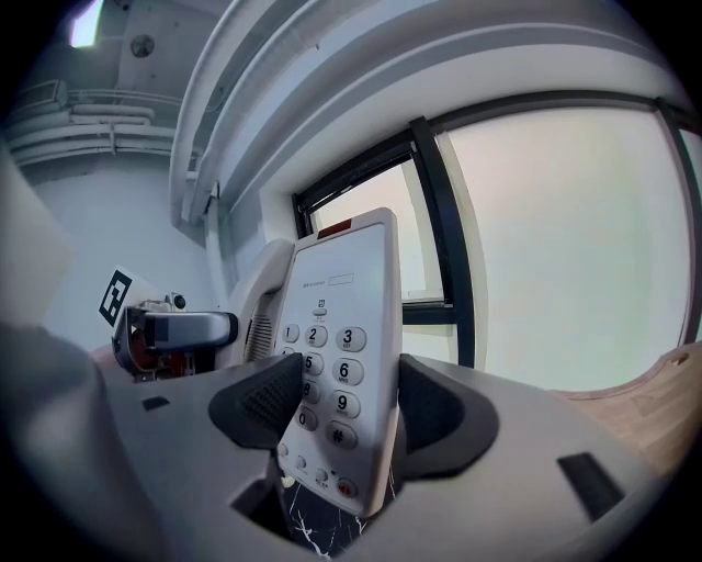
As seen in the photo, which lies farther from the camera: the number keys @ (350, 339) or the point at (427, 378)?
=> The number keys @ (350, 339).
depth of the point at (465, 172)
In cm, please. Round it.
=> 58 centimetres.
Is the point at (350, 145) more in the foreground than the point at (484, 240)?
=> No.
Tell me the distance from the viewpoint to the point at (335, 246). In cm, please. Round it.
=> 12 centimetres.
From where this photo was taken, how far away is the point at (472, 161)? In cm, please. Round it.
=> 55 centimetres.
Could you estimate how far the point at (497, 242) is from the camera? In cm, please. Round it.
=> 56 centimetres.
